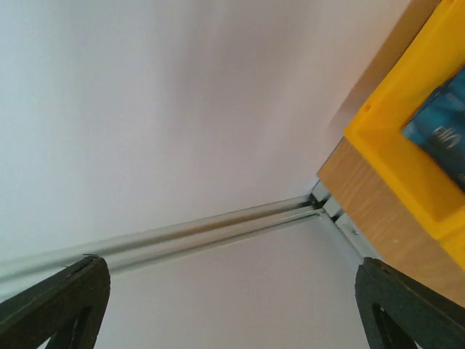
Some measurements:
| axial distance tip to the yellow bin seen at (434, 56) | 16 centimetres |
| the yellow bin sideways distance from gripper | 15 centimetres right |
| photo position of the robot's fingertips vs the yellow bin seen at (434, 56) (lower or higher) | lower |
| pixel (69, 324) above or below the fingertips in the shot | below |
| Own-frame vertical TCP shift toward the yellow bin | up |
